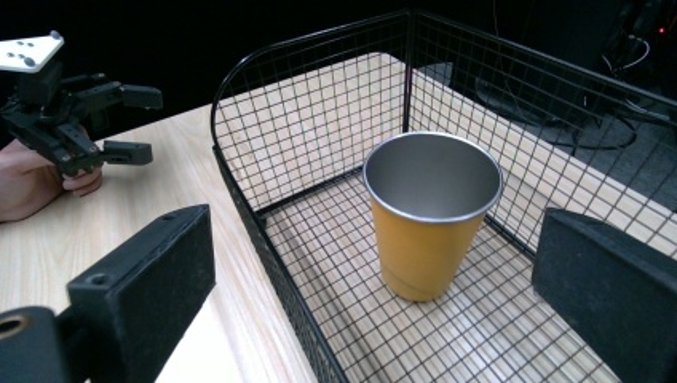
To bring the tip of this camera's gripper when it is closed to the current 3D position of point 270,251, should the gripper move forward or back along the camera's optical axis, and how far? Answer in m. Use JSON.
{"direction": "forward", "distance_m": 0.094}

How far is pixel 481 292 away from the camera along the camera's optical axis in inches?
11.01

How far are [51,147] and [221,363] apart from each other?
24.4cm

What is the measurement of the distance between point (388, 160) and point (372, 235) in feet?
0.341

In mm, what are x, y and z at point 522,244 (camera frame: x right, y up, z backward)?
(164, -48, -307)

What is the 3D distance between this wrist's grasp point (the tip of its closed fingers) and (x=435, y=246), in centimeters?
11.1

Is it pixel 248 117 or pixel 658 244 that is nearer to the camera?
pixel 658 244

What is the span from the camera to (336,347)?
25.9 cm

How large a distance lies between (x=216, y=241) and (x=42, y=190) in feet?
0.721

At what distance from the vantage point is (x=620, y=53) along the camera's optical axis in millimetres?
1383

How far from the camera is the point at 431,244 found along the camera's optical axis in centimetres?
20.7

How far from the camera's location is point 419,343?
25.5 cm

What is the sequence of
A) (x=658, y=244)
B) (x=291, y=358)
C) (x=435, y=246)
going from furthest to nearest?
1. (x=658, y=244)
2. (x=291, y=358)
3. (x=435, y=246)

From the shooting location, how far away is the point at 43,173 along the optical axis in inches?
14.99

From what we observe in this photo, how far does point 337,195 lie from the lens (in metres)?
0.378

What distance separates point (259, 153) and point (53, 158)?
207mm

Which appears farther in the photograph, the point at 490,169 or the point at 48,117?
the point at 48,117

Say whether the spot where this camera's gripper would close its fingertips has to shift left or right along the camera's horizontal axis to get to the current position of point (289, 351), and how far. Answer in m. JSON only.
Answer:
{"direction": "left", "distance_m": 0.045}

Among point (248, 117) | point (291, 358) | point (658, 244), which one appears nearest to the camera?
point (291, 358)

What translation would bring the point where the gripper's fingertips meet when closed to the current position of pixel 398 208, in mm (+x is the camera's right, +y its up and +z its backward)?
(41, -8, -175)

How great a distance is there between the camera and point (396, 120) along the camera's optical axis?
0.474 m

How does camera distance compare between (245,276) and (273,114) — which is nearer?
(245,276)

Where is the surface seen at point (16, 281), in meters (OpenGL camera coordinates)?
(-0.306, -0.086, -0.329)

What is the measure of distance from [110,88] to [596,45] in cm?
158.7

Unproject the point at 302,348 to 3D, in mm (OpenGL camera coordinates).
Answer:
(-27, -120, -264)

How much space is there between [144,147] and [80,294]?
0.328 metres

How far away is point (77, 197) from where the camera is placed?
0.411 meters
